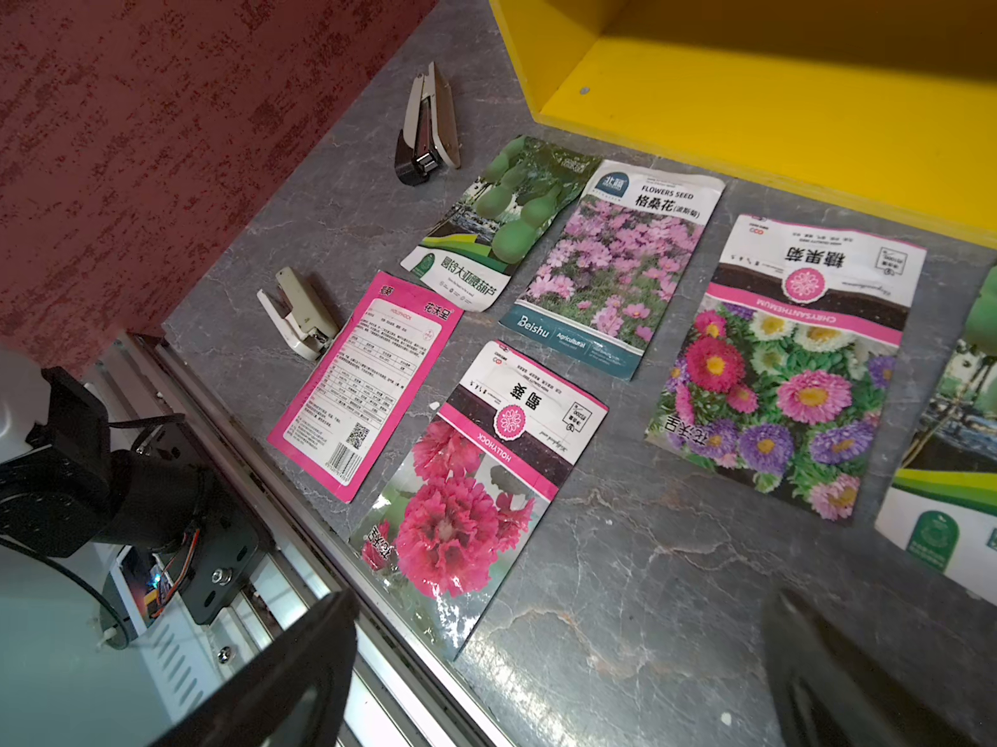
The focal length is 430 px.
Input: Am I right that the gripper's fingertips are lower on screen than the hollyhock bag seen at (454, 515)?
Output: Yes.
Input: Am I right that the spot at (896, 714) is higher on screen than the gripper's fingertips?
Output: No.
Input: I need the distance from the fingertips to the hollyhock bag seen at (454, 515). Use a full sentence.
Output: The gap from the gripper tips to the hollyhock bag seen at (454, 515) is around 21.1 cm.
